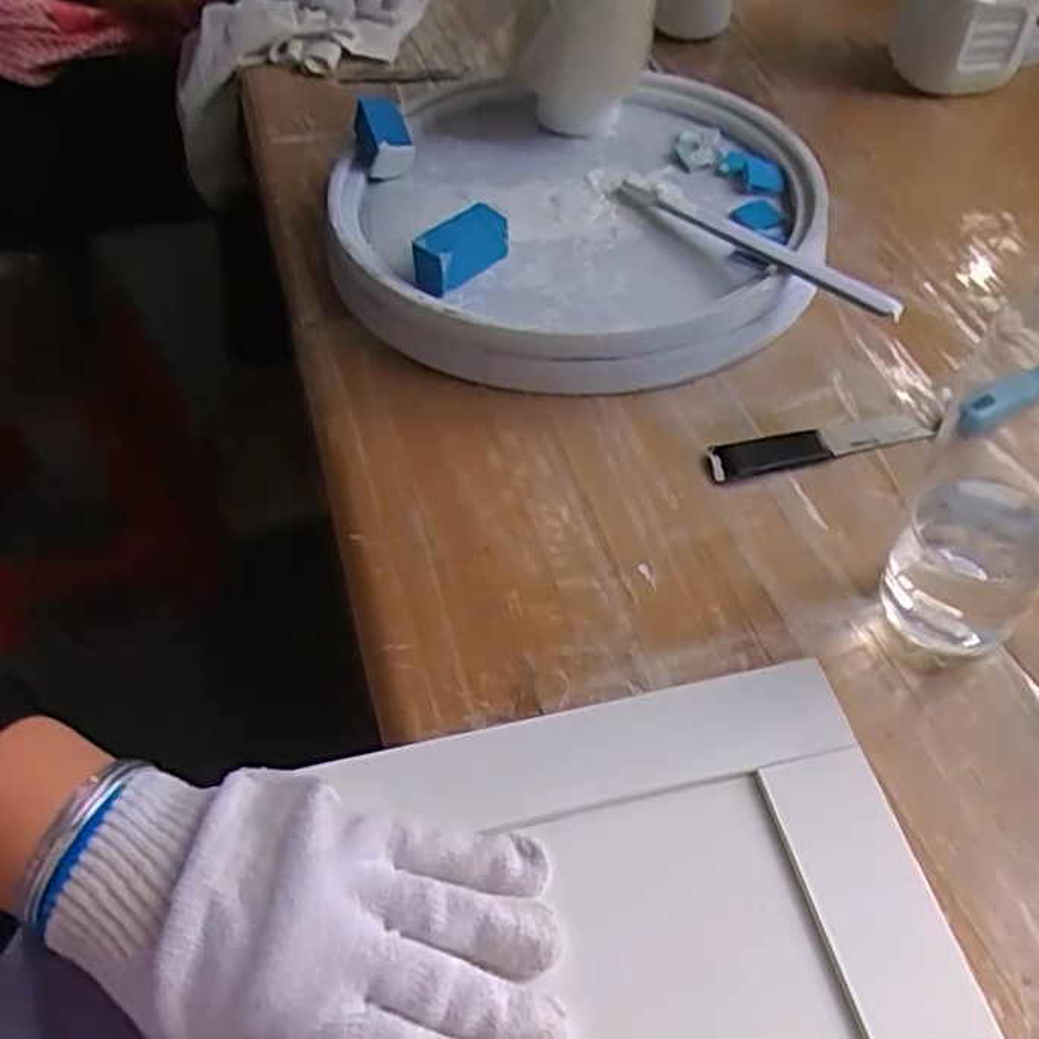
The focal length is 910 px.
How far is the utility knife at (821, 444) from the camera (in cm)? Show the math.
Edge pixels: (707, 467), (938, 424)
Actual size parallel to the image plane: about 11.7 cm
Size in pixels = sqrt((938 - 707)^2 + (467 - 424)^2) = 235 px
Distance = focal length * actual size / size in pixels = 910 * 11.7 / 235 = 45.3 cm
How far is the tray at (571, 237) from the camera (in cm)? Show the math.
Edge pixels: (327, 246), (828, 224)
Actual size parallel to the image plane: about 30.0 cm
Size in pixels = sqrt((828 - 327)^2 + (246 - 224)^2) = 501 px
Distance = focal length * actual size / size in pixels = 910 * 30.0 / 501 = 54.5 cm
